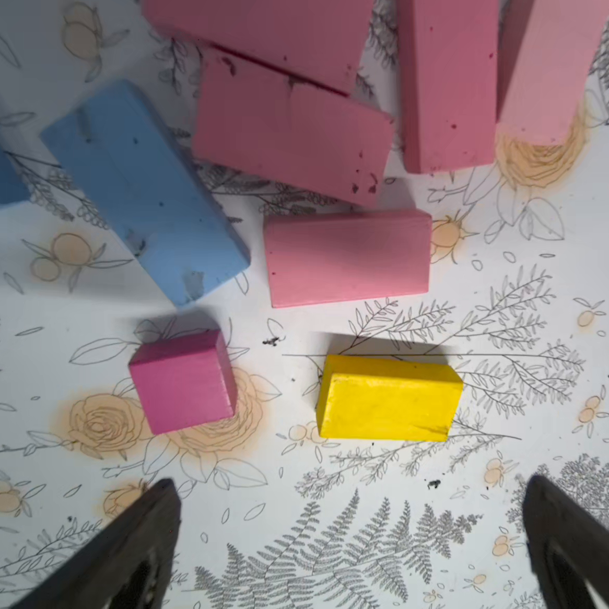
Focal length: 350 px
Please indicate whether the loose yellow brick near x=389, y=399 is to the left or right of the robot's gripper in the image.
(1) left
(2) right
(2) right
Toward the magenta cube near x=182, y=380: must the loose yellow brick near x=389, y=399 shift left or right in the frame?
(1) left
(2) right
(1) left
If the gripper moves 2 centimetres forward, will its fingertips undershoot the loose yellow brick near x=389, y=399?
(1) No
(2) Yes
(2) Yes
